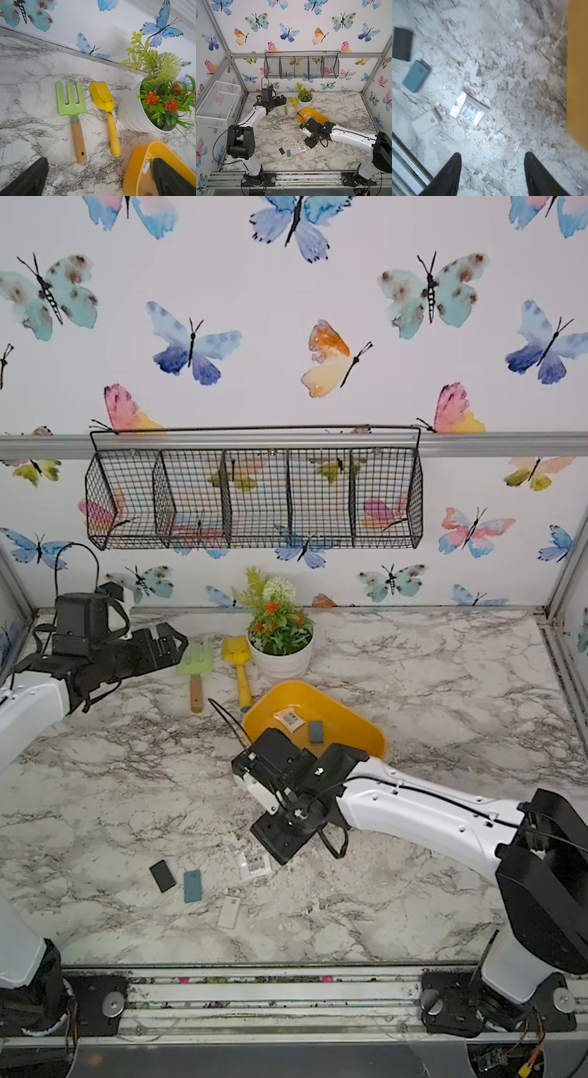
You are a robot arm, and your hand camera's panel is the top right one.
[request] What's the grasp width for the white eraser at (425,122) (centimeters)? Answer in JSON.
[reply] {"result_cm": 2.4}
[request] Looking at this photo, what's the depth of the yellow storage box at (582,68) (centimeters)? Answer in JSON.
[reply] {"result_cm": 12.2}
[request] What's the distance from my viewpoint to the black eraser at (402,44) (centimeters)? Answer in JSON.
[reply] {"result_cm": 17.0}
